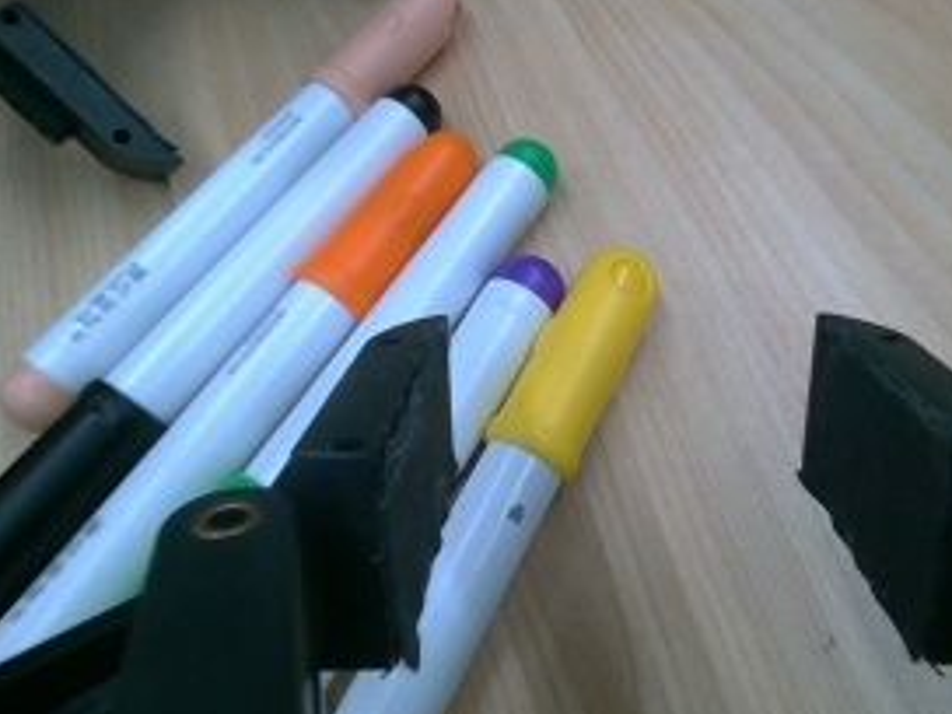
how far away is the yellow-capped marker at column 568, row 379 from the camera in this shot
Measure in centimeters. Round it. Approximately 14 cm.
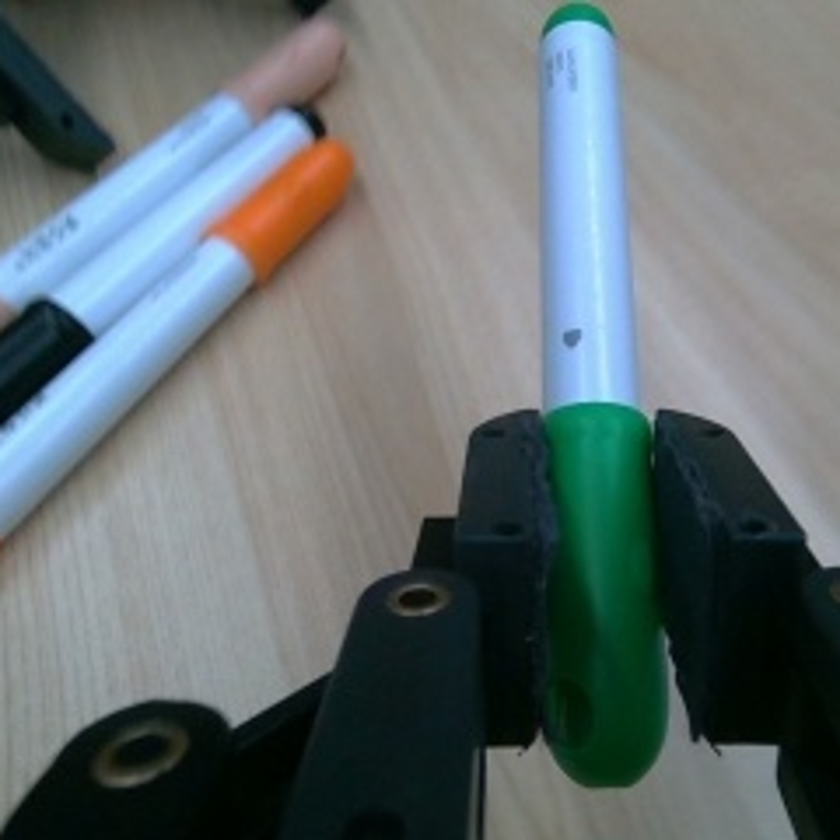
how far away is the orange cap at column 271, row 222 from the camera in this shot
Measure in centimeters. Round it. Approximately 19 cm.
